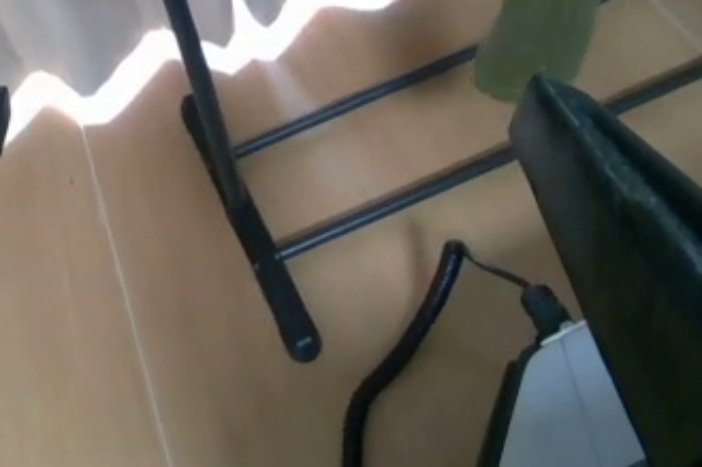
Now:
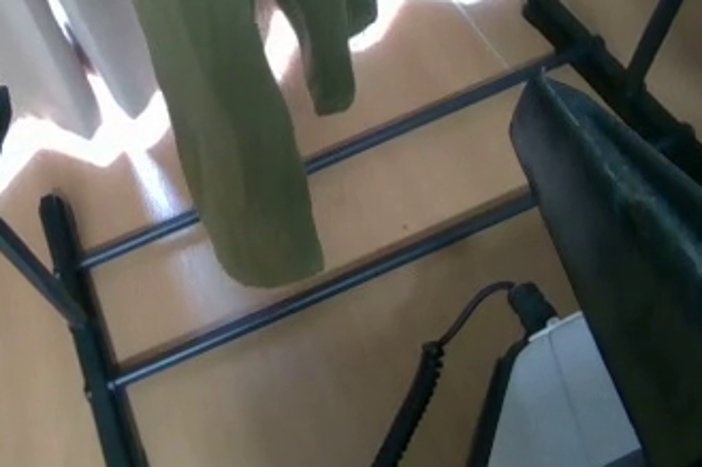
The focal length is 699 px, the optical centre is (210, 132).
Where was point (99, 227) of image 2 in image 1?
[239, 123]
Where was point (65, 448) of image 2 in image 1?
[229, 319]
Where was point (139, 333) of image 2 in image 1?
[292, 216]
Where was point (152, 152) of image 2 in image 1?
[282, 59]
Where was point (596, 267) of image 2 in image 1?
on the gripper
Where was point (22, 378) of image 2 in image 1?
[179, 258]
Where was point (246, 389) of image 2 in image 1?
[403, 262]
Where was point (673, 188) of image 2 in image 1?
on the gripper
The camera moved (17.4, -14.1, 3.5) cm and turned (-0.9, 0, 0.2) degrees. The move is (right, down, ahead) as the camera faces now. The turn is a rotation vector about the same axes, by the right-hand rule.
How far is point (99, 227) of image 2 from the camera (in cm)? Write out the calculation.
In image 1: (239, 123)
Lens distortion: small
Without the rotation = (239, 123) rotated by (0.9, 0, -0.2) degrees = (239, 112)
Parallax in x = 239 - 99 = 140 px
Pixels from centre = 239 - 210 = 29 px
Depth = (focal length * move right - pixels from centre * move ahead) / parallax = (699 * 17.4 - 29 * 3.5) / 140 = (12162.6 - 101.5) / 140 = 12061.1 / 140 = 86.2 cm
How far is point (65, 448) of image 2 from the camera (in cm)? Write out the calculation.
In image 1: (229, 319)
Lens distortion: small
Without the rotation = (229, 319) rotated by (0.9, 0, -0.2) degrees = (230, 307)
Parallax in x = 230 - 65 = 165 px
Pixels from centre = 230 - 210 = 20 px
Depth = (focal length * move right - pixels from centre * move ahead) / parallax = (699 * 17.4 - 20 * 3.5) / 165 = (12162.6 - 70) / 165 = 12092.6 / 165 = 73.3 cm
